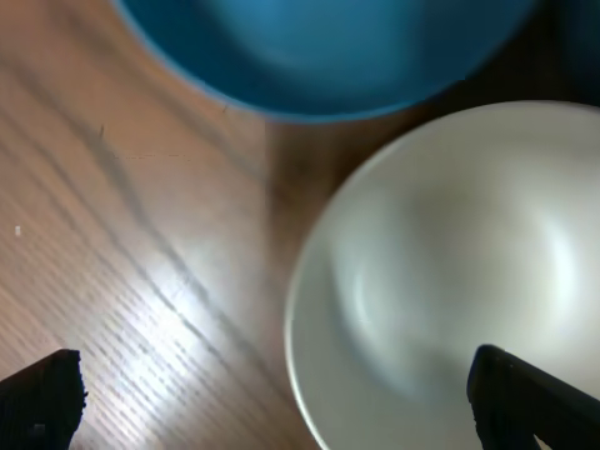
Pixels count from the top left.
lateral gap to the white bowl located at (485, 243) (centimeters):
11 to the right
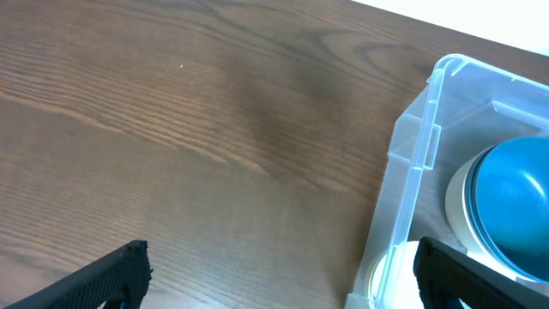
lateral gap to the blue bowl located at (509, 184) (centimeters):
32 to the right
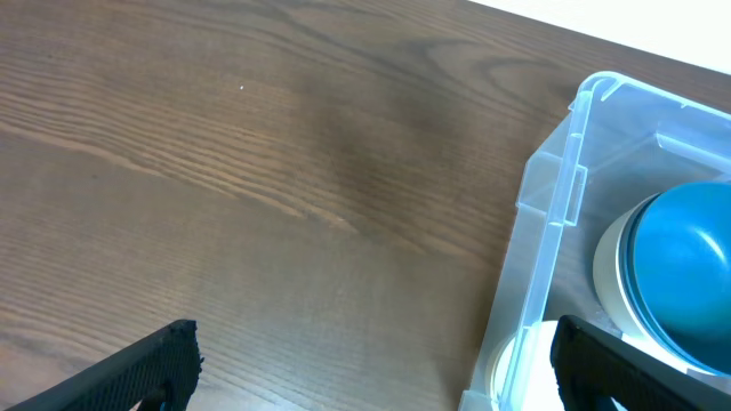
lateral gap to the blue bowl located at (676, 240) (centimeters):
32 to the right
